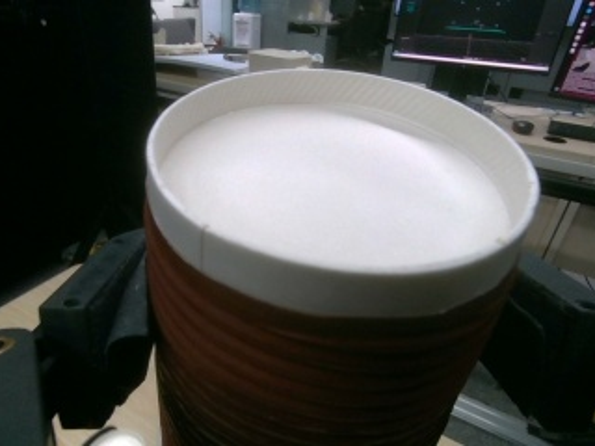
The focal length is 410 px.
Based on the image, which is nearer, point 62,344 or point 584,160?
point 62,344

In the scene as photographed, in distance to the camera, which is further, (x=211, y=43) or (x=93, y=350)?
(x=211, y=43)

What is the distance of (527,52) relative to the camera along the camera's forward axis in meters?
1.52

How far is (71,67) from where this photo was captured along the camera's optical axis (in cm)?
116.1

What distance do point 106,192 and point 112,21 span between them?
578mm

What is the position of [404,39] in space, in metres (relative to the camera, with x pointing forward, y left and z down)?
(1.687, -0.434, -0.751)

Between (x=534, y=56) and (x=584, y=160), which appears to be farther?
(x=534, y=56)

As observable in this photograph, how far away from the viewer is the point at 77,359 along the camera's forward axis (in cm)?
6.4

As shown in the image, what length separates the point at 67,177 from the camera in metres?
1.30

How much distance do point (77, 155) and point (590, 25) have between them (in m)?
1.74

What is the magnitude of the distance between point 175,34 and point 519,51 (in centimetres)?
190.1

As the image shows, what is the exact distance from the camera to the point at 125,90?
1287 millimetres

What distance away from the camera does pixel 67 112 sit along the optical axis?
120.8cm

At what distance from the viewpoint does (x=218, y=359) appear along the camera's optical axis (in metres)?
0.06

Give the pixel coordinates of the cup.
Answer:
(339, 231)

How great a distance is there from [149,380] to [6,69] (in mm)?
961

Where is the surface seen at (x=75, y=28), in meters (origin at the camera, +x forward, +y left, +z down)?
(1.112, 0.641, -0.561)

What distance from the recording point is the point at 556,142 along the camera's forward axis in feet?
4.34
